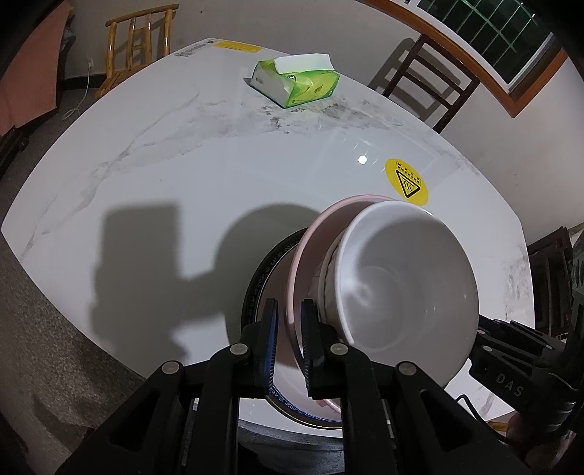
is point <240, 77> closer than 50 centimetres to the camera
Yep

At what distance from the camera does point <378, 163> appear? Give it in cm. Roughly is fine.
33 centimetres

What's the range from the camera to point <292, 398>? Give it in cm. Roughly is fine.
14 centimetres

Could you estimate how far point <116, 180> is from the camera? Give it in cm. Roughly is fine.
20 centimetres

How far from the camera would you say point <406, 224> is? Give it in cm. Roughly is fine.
14 centimetres

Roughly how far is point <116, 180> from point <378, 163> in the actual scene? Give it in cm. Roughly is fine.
38 centimetres

